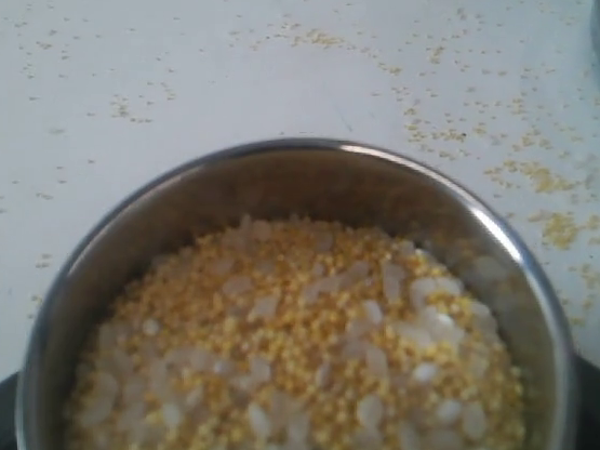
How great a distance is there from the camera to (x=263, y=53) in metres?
0.228

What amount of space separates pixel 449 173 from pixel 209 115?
0.092 m

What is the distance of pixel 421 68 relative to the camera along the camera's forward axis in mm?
219

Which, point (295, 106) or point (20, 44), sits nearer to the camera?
point (295, 106)

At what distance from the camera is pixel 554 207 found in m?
0.170

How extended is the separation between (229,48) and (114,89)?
53 millimetres

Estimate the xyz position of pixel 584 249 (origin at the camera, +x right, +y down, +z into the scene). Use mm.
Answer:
(84, 7, 160)

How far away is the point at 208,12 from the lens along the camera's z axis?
251mm

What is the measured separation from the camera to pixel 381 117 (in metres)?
0.200

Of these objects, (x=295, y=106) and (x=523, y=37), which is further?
(x=523, y=37)

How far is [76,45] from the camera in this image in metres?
0.236

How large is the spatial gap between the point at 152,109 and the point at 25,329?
9.5 cm

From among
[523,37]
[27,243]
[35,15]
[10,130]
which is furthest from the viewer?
[35,15]

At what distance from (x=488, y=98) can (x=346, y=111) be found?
5.5 cm

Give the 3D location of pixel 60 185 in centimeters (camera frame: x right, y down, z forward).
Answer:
(-8.1, -1.3, 18.1)

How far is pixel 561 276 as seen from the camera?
154mm

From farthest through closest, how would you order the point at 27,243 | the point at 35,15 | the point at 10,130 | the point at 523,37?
the point at 35,15 → the point at 523,37 → the point at 10,130 → the point at 27,243

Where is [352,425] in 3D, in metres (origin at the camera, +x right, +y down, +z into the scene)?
(0.007, 0.026, 0.072)

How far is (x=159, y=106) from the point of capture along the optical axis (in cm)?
20.7

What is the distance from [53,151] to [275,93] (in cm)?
8.5

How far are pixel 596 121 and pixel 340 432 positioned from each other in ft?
0.571

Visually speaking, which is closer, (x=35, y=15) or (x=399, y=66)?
(x=399, y=66)

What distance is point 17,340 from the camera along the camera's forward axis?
0.146 m
